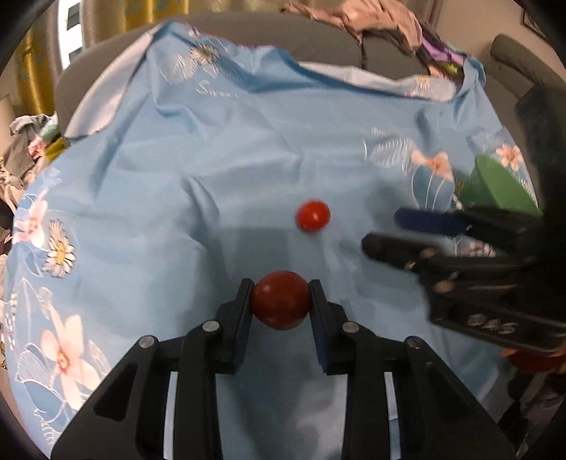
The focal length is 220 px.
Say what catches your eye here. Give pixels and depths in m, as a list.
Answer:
- red cherry tomato [280, 300]: 0.097 m
- blue flowered cloth [213, 169]: 0.184 m

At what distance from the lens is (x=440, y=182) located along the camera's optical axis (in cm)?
21.0

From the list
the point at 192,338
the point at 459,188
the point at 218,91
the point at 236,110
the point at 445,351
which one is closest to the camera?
the point at 192,338

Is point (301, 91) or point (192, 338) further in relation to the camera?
point (301, 91)

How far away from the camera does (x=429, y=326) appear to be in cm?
14.4

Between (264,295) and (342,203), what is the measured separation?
0.14 meters

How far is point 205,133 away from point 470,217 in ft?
0.95

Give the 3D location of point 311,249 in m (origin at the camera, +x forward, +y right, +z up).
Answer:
(0.179, 0.023, -0.015)

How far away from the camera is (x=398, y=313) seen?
0.496 ft

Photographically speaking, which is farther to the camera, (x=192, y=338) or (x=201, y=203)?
(x=201, y=203)

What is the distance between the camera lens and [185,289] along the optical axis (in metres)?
0.12

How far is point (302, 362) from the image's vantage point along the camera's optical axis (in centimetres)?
12.7

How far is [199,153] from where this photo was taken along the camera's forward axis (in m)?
0.21

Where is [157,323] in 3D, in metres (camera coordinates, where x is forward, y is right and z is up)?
(0.123, -0.088, -0.065)

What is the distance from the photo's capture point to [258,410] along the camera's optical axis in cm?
9.8

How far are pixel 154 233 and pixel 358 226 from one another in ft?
0.58

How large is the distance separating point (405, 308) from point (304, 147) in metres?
0.18

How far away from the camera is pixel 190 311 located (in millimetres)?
117
